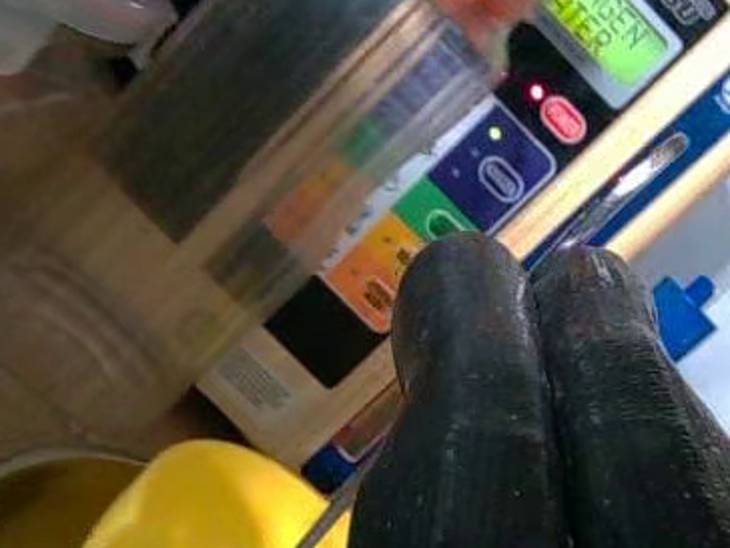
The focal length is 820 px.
Q: I'd like the distance from the camera to the surface at 406,456. No need to be exact.
A: approx. 6 cm
Q: Judging from the image, how far is the surface at 606,185 from the surface at 434,151? No need to be exact.
A: approx. 7 cm
Q: Which one's further back, the surface at 606,185 or the surface at 370,490?
A: the surface at 606,185
Q: Under 71 cm from the camera, the surface at 434,151? Write 1 for yes and 0 for no.
A: 1
Q: depth of the surface at 454,29 relative to the surface at 390,442, how much more
No need to be exact.
A: approx. 17 cm
